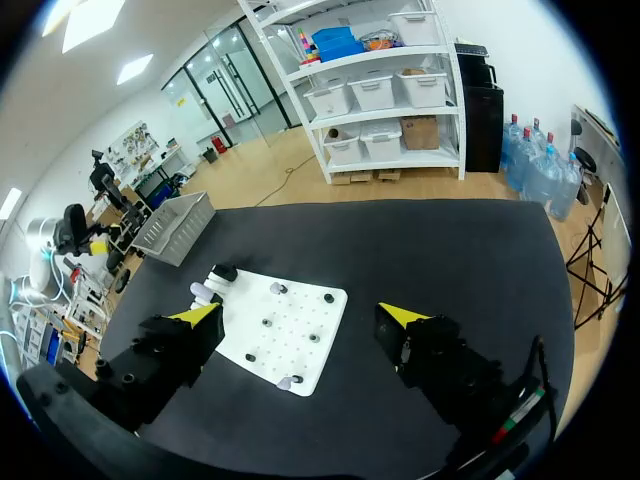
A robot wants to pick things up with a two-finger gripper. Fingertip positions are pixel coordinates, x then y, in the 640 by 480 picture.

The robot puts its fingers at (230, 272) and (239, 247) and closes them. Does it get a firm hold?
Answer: No

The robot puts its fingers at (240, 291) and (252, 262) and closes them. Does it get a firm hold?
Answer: No

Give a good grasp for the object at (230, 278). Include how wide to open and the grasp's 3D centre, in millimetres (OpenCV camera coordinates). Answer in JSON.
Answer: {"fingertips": [[227, 290], [238, 262]], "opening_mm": 63, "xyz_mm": [-142, 83, 383]}

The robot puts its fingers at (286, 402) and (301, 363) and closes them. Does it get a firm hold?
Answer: Yes

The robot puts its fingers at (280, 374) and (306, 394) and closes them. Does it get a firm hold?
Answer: Yes

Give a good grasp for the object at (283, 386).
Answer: [[283, 374], [305, 390]]

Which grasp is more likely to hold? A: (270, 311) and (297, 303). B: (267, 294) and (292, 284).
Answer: B

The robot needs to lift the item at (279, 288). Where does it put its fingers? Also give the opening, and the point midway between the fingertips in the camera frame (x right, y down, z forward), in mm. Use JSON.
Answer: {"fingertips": [[278, 276], [280, 304]], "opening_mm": 52, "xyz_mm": [-44, 90, 327]}

